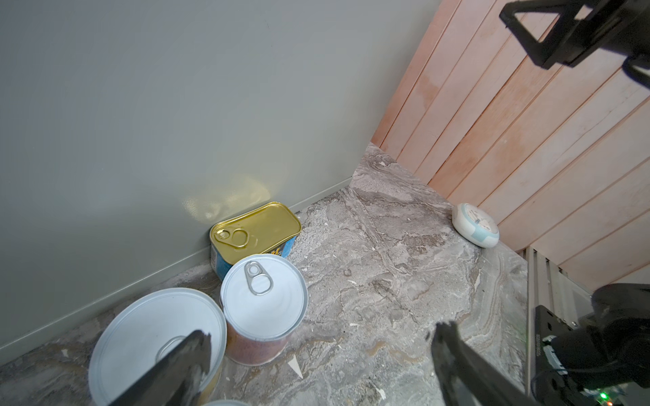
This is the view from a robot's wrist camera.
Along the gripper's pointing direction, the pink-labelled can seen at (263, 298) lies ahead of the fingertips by 8.2 cm.
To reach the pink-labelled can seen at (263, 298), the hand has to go left.
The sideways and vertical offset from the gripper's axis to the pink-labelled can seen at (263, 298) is 4.5 cm to the left and 6.4 cm down.
